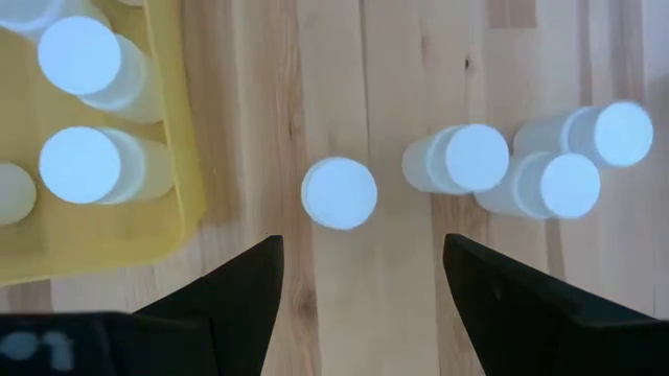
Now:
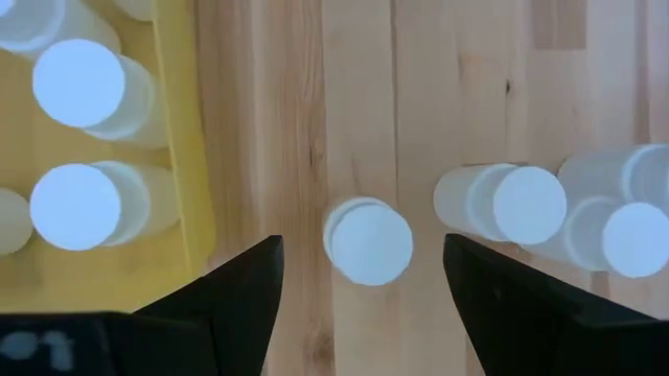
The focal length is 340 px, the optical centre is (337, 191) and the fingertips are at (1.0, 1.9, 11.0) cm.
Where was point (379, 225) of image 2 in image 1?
[351, 177]
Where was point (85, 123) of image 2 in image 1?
[83, 91]
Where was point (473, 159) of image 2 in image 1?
[436, 126]
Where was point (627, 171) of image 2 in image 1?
[566, 130]
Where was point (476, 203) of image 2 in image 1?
[433, 160]
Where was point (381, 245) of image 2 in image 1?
[349, 192]
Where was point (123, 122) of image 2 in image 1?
[118, 95]
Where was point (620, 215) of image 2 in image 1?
[555, 164]
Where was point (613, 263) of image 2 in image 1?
[550, 206]
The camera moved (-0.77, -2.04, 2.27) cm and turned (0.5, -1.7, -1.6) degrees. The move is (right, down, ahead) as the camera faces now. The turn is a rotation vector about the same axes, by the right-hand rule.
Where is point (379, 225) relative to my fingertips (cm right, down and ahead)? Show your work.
In image 1: (351, 177)
Lens distortion: small
With the camera's turn undone = (351, 177) rotated by (-0.5, 1.7, 1.6) degrees = (361, 180)
Shift in y = 180 − 225 = -45 px
Pixels from centre = 180 − 191 = -11 px
Depth = (focal length × move down − pixels from centre × move ahead) ÷ shift = (340 × (-2.04) − (-11) × 2.27) ÷ (-45) = (-693.6 − (-24.97)) ÷ (-45) = -668.63 ÷ (-45) = 14.9 cm
Right of the camera = (x − centre x) × depth ÷ focal length = (379 − 337) × 14.9 ÷ 340 = 1.8 cm
Down from the camera = (y − centre y) × depth ÷ focal length = (225 − 191) × 14.9 ÷ 340 = 1.5 cm
From the fingertips = (right, down, depth) − fingertips = (1.8, 1.5, 14.9) − (1.0, 1.9, 11.0) = (0.8, -0.4, 3.9) cm
Is that point where the fingertips would close? no
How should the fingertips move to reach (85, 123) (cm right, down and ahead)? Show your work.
In image 1: (83, 91)
Lens distortion: small
With the camera's turn undone = (83, 91) rotated by (-0.5, 1.7, 1.6) degrees = (102, 90)
Shift in y = 90 − 123 = -33 px
Pixels from centre = 90 − 191 = -101 px
Depth = (focal length × move down − pixels from centre × move ahead) ÷ shift = (340 × (-2.04) − (-101) × 2.27) ÷ (-33) = (-693.6 − (-229.27)) ÷ (-33) = -464.33 ÷ (-33) = 14.1 cm
Right of the camera ≈ -10.6 cm
Down from the camera ≈ -2.9 cm
From the fingertips = (right, down, depth) − fingertips = (-10.6, -2.9, 14.1) − (1.0, 1.9, 11.0) = (-11.6, -4.8, 3.1) cm
Is that point where the fingertips would close? no
